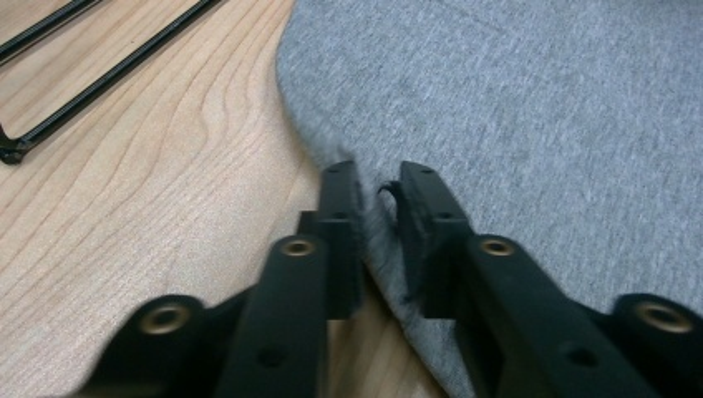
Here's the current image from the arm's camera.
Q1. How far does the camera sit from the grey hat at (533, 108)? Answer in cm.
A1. 12.5

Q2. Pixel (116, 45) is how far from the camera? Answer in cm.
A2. 12.7

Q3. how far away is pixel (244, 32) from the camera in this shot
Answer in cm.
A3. 13.7

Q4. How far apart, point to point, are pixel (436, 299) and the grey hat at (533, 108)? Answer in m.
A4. 0.083

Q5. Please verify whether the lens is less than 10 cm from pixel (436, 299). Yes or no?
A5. Yes

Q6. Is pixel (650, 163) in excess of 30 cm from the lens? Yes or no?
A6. No

